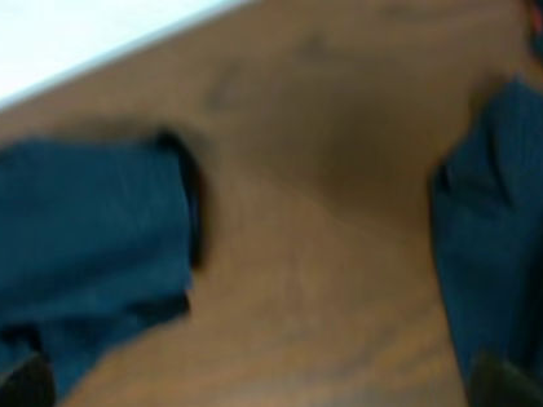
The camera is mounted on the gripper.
Tell me how far into the scene the fabric at <18, 252> sits, measured from the camera.
=> The camera is 32.8 centimeters from the fabric at <18, 252>.
gripper to the fabric at <18, 252>: go left or go right?
=> Going by the photo, left.
